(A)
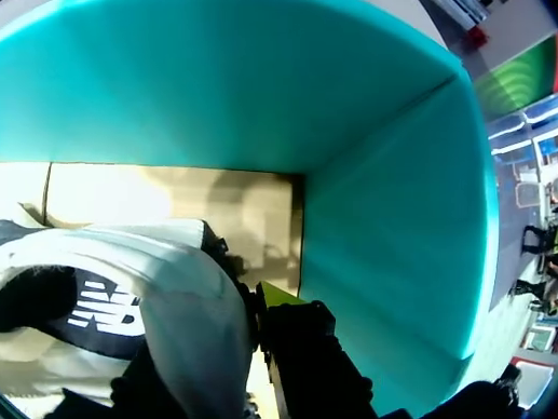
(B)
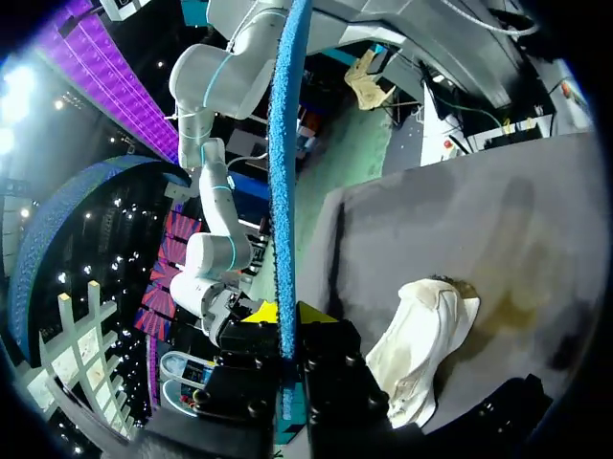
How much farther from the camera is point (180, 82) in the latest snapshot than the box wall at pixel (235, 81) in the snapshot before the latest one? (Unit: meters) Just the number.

0.182

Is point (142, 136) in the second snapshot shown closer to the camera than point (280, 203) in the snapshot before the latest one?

No.

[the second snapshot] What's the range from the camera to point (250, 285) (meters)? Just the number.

7.038

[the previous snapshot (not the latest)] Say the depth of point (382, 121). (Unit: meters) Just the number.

0.083

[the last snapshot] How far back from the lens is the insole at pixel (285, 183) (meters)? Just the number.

0.060

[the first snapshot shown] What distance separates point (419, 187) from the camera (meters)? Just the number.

0.074

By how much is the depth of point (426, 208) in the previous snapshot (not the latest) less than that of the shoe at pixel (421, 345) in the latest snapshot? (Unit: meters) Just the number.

0.103

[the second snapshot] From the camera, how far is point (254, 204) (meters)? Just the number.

6.388

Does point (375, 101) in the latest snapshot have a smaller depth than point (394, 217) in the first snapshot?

No.

